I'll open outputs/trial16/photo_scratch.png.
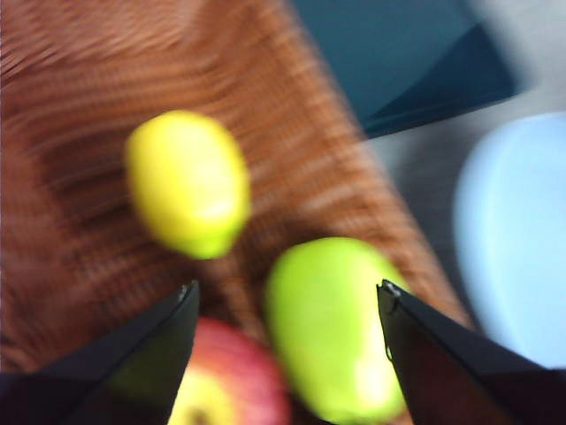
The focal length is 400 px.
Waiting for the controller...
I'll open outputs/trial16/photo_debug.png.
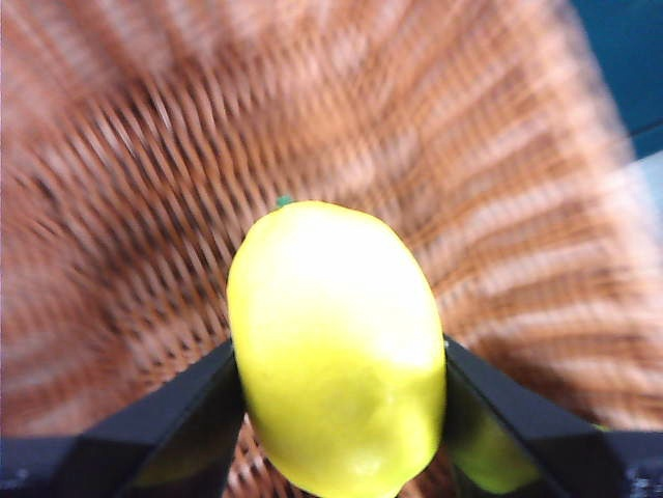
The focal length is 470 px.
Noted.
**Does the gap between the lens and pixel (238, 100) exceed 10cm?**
Yes

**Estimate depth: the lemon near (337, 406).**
Its depth is about 9cm.

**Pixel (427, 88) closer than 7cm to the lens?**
No

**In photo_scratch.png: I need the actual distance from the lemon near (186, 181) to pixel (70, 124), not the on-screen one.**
~9cm

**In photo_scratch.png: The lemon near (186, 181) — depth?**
The lemon near (186, 181) sits about 19cm away.

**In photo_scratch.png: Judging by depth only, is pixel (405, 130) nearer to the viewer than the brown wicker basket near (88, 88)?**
No

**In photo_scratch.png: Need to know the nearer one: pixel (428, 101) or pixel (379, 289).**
Pixel (379, 289), I think.

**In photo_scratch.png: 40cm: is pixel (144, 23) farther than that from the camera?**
No

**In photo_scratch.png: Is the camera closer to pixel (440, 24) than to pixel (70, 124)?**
No

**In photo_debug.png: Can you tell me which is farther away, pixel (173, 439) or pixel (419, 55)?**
I'd go with pixel (419, 55).

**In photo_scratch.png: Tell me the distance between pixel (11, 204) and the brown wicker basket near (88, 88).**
approx 9cm

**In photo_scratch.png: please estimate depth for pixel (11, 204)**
18cm.

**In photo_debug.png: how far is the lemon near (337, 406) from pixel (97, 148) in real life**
Around 13cm.

